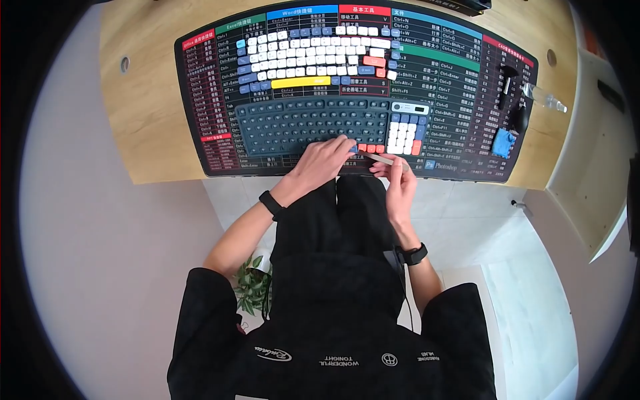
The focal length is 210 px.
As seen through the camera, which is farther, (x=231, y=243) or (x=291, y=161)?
(x=291, y=161)

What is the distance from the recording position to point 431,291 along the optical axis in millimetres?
371

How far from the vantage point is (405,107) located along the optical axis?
34.0cm

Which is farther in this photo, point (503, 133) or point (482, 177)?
point (482, 177)

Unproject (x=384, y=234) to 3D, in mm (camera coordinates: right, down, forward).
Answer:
(143, 77, 537)

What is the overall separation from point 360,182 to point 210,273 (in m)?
0.542

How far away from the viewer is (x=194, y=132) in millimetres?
406

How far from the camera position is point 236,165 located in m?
0.475

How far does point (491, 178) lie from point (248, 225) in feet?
2.073

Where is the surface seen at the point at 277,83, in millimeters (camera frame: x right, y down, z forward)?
(-107, -238, 335)

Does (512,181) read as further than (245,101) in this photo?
Yes

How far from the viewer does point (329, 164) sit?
37.0 centimetres

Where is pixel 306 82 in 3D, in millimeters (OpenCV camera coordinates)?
(-49, -233, 332)

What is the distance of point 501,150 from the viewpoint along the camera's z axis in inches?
15.10

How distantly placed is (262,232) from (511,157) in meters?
0.661

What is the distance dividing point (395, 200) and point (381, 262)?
0.188 meters

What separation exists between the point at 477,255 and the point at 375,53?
2.325 metres

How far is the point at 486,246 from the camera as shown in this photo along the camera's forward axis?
1690 mm

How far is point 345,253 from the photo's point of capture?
18.75 inches

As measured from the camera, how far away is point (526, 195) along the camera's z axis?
115.4 centimetres

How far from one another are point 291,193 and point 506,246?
230.7 cm
